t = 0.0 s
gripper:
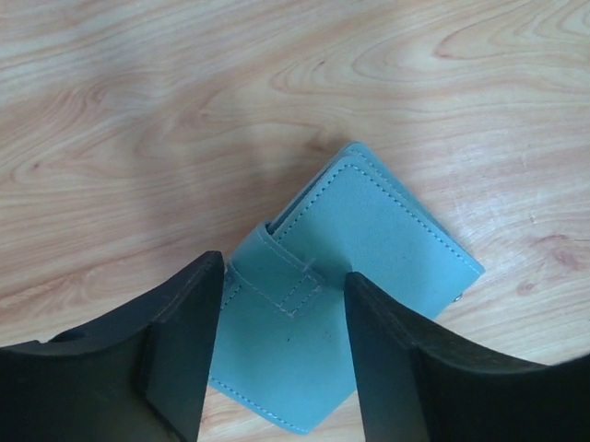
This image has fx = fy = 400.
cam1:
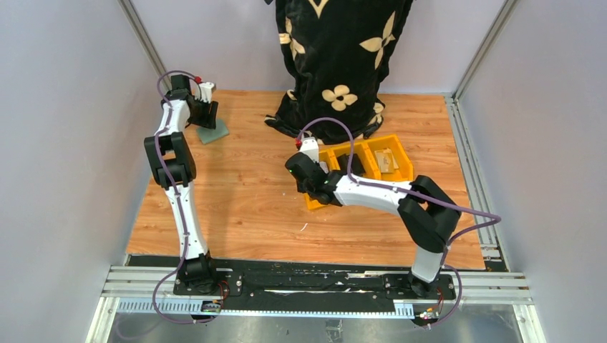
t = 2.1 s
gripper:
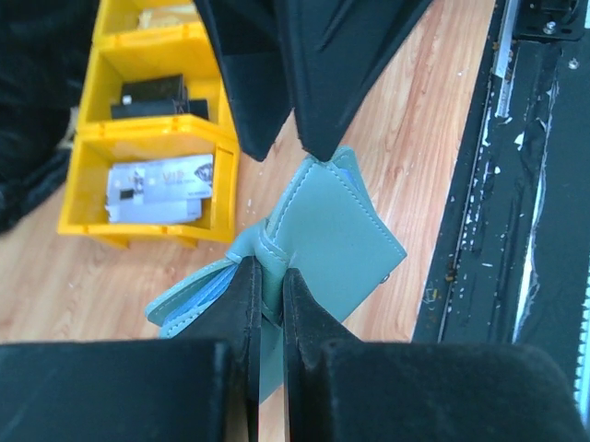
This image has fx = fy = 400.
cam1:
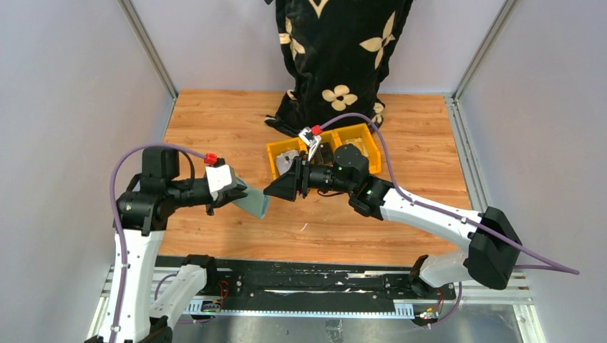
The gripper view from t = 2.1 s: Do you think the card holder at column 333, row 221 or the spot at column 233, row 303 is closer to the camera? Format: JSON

{"answer": "spot at column 233, row 303"}

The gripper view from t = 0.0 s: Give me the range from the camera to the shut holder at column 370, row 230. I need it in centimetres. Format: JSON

{"answer_cm": 14.3}

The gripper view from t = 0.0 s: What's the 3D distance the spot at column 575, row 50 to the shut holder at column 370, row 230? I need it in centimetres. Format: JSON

{"answer_cm": 10.1}

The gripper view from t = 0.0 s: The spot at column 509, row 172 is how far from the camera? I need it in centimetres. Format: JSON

{"answer_cm": 16.1}

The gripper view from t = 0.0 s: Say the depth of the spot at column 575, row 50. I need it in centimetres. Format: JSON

{"answer_cm": 14.9}

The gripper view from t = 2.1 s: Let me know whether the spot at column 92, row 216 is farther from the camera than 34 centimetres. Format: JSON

{"answer": true}

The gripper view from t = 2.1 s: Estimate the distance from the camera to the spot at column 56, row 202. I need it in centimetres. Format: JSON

{"answer_cm": 50.8}

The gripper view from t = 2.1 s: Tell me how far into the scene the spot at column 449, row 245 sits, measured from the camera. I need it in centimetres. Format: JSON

{"answer_cm": 42.0}

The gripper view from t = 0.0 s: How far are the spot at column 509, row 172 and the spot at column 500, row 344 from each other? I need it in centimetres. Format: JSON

{"answer_cm": 7.8}

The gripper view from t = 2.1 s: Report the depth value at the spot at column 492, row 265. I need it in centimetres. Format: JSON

{"answer_cm": 40.6}

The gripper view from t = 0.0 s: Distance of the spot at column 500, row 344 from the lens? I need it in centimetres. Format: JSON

{"answer_cm": 18.0}

